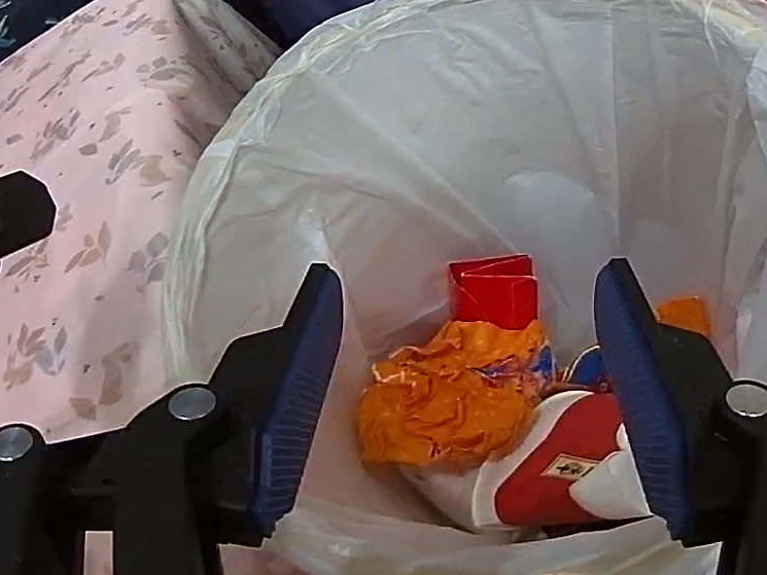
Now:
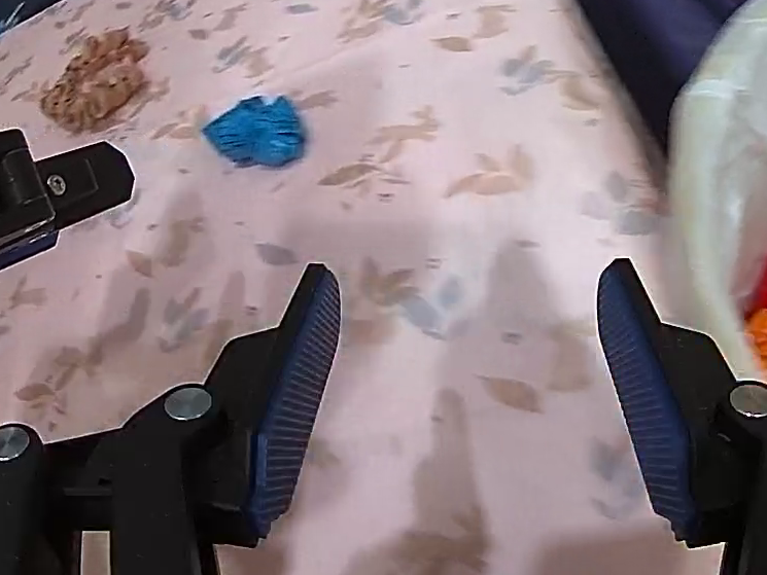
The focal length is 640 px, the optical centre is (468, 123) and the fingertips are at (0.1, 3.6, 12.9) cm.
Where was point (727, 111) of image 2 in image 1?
[228, 167]
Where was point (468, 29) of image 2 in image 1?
[98, 135]
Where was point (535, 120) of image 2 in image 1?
[118, 201]
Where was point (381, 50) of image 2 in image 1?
[50, 164]
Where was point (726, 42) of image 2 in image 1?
[245, 104]
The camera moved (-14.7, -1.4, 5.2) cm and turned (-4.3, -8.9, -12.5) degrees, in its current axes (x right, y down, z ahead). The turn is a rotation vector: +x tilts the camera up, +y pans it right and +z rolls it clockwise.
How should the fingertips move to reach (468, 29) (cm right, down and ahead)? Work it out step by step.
In image 1: (98, 135)
Lens distortion: too large to triangulate
Depth: about 28.2 cm
Right of the camera = (x - centre x) * depth / focal length = (468 - 468) * 28.2 / 640 = 0.0 cm
Down from the camera = (y - centre y) * depth / focal length = (29 - 123) * 28.2 / 640 = -4.1 cm
From the fingertips = (right, down, depth) - fingertips = (0.0, -4.1, 28.2) - (0.1, 3.6, 12.9) = (-0.1, -7.7, 15.3) cm
Would closing now pinch that exact spot? no
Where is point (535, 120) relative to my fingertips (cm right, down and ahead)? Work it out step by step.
In image 1: (118, 201)
Lens distortion: too large to triangulate
Depth: about 23.6 cm
Right of the camera = (x - centre x) * depth / focal length = (535 - 468) * 23.6 / 640 = 2.5 cm
Down from the camera = (y - centre y) * depth / focal length = (120 - 123) * 23.6 / 640 = -0.1 cm
From the fingertips = (right, down, depth) - fingertips = (2.5, -0.1, 23.6) - (0.1, 3.6, 12.9) = (2.4, -3.7, 10.7) cm
Would closing now pinch that exact spot? no
